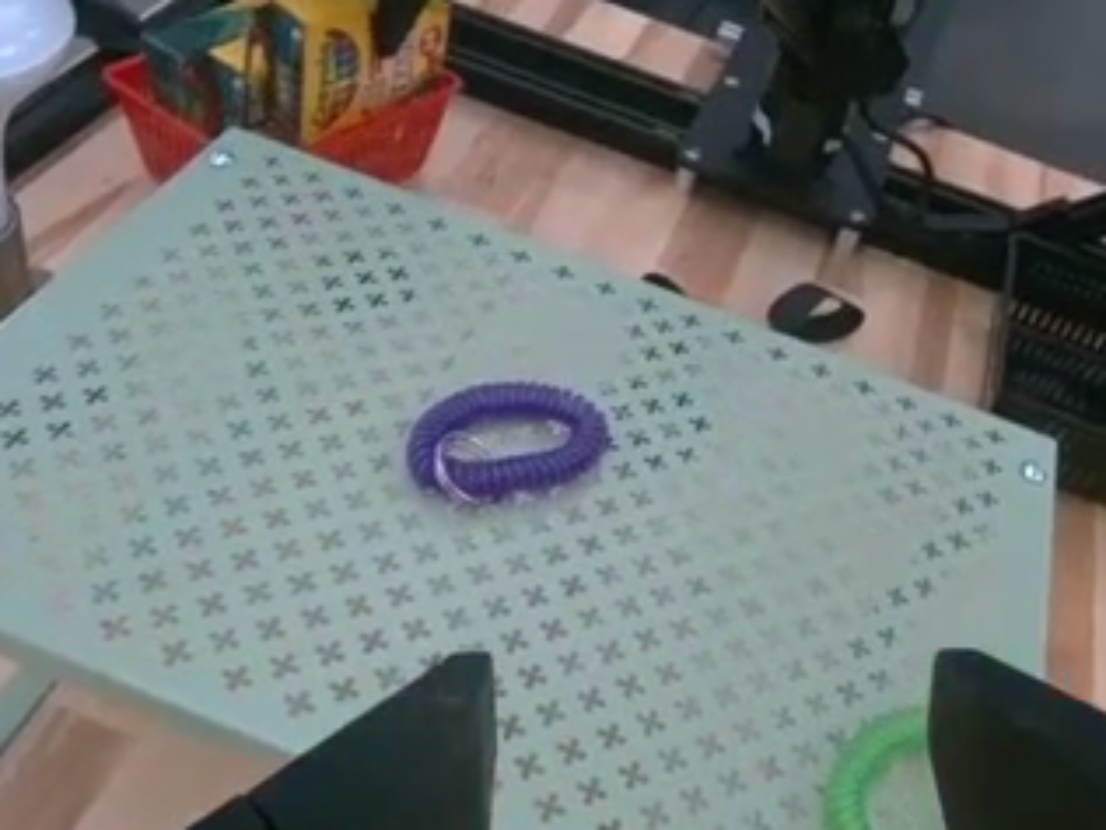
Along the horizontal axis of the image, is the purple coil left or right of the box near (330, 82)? Right
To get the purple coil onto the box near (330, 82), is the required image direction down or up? Up
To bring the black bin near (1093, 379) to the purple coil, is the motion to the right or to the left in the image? Left
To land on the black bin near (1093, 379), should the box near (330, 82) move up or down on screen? Down
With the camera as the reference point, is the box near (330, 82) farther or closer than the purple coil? Farther
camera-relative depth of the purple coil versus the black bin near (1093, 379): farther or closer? Closer
